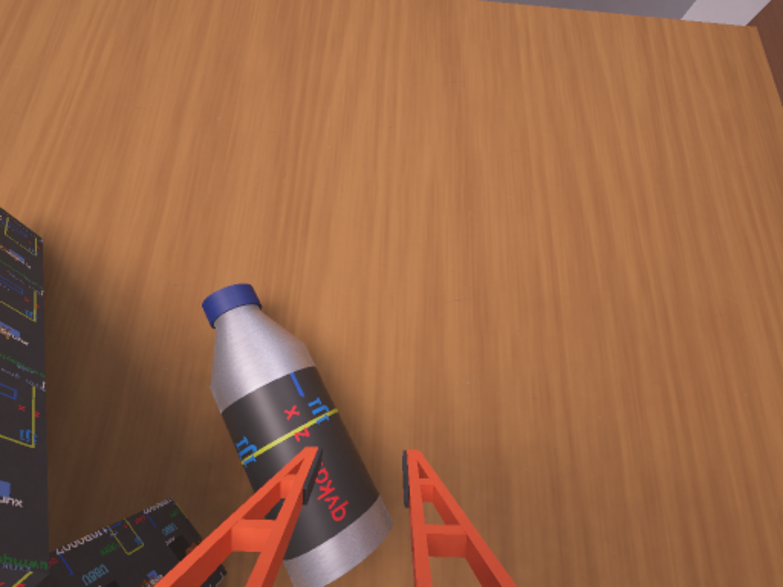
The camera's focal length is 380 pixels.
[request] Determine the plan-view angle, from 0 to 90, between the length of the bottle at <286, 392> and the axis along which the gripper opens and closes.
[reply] 59°
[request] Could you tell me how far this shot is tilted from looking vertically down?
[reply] 17°
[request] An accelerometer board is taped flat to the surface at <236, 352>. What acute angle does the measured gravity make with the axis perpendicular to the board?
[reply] 27°
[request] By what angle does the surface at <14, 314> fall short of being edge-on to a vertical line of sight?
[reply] 0°
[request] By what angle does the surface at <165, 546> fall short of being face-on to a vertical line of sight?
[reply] 90°
